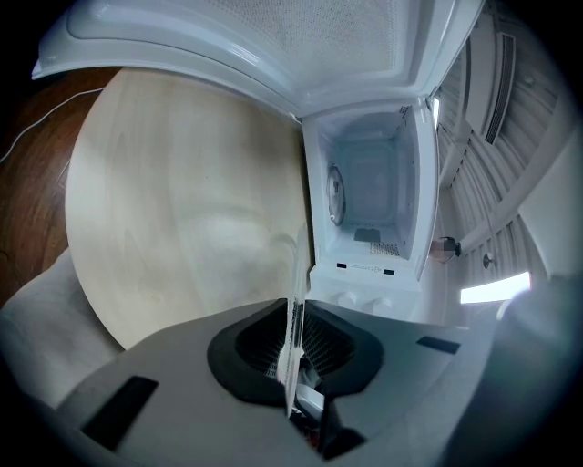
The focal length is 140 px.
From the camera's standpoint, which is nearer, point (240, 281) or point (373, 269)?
point (240, 281)

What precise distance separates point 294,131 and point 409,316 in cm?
46.8

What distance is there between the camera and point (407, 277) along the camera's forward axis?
0.225 meters

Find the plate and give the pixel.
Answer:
(296, 284)

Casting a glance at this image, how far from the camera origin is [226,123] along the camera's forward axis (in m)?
0.129

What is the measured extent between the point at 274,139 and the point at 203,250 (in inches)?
7.95

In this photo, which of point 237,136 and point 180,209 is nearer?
point 180,209

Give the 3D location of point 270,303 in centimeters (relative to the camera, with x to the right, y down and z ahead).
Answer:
(-1.7, 5.3, 9.7)

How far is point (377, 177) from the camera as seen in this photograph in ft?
1.368

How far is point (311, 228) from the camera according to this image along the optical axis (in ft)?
1.124

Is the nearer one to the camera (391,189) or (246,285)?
(246,285)

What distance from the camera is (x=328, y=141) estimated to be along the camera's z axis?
0.313 metres

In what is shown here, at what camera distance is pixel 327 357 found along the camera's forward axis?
0.070 meters

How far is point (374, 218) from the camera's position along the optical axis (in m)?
0.464

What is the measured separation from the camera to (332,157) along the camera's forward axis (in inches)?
13.83

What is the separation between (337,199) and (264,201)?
27.5 cm

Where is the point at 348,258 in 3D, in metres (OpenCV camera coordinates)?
(0.127, 0.058, 0.295)

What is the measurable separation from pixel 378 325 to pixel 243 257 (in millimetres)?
159
